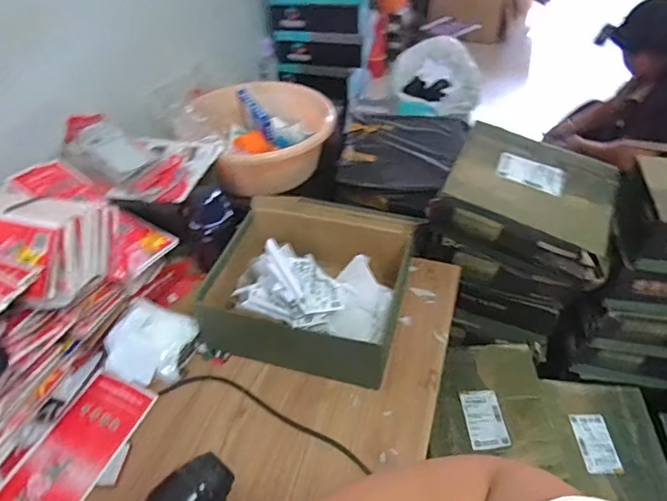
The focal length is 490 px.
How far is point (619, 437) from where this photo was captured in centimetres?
110.6

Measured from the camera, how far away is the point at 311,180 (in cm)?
140.8

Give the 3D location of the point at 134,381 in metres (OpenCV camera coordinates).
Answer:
(-0.326, 0.215, 0.810)

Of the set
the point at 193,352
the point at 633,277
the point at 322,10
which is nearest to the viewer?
the point at 193,352

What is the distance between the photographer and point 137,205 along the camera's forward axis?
1007 mm

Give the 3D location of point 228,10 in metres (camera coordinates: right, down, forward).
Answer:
(-0.345, -0.785, 1.616)

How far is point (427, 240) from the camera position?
3.589 ft

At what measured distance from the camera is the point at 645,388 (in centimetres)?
116.6

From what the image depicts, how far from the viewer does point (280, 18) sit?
1851 mm

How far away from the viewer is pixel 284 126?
137.0 centimetres

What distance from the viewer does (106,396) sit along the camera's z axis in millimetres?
807

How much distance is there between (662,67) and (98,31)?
1.748m

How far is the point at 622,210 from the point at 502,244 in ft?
0.891

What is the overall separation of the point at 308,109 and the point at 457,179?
1.822 feet

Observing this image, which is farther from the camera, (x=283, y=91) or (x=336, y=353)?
(x=283, y=91)

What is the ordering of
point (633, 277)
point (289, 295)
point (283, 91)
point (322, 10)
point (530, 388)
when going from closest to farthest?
1. point (289, 295)
2. point (633, 277)
3. point (530, 388)
4. point (283, 91)
5. point (322, 10)

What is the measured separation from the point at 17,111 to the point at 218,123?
1.817 ft

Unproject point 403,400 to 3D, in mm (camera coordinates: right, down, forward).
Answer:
(113, 242, 797)

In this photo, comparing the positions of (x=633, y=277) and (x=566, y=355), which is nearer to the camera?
(x=633, y=277)

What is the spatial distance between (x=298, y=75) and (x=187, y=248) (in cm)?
122.3

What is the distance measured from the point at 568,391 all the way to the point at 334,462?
0.702 m

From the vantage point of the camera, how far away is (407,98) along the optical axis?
205.5 cm

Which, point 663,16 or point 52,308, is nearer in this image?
point 52,308
